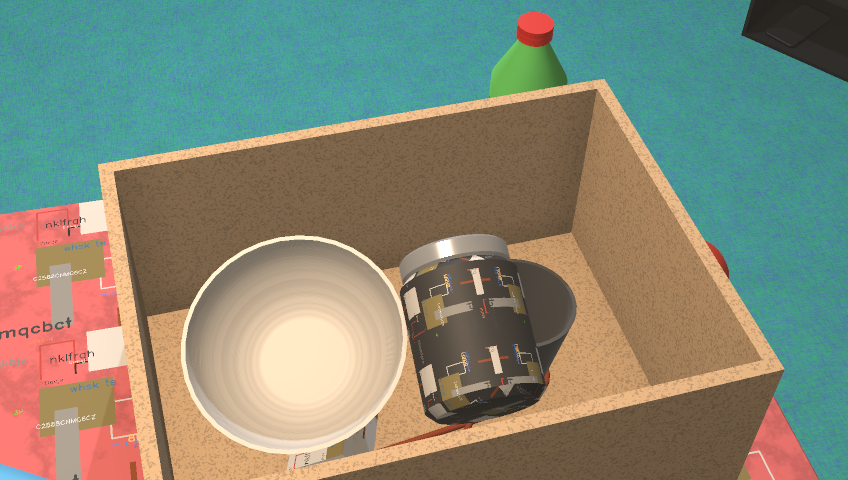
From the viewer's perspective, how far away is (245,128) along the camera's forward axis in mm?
2206

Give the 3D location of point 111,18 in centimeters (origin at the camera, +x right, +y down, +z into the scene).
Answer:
(-65.9, -46.7, 243.0)

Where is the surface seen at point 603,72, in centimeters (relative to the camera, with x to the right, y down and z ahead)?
(36.7, -34.3, 235.6)

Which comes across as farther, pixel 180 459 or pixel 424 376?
pixel 180 459

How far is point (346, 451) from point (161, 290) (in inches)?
9.96

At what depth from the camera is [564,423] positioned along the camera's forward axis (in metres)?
0.70

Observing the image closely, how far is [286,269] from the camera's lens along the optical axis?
829mm

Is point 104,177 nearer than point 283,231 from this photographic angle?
Yes

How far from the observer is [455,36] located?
2.42 metres

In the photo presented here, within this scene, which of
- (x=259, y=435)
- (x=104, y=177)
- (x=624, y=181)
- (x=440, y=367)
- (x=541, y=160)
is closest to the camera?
(x=440, y=367)

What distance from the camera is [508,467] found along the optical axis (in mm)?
722

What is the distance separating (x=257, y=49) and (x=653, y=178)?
1644mm

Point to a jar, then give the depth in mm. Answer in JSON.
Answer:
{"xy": [469, 330], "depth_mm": 730}

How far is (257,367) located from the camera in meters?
0.82

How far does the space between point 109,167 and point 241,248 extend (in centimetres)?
13.7

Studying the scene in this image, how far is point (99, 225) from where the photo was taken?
1033 millimetres

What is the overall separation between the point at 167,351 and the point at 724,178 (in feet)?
4.77

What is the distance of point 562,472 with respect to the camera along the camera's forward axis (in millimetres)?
747
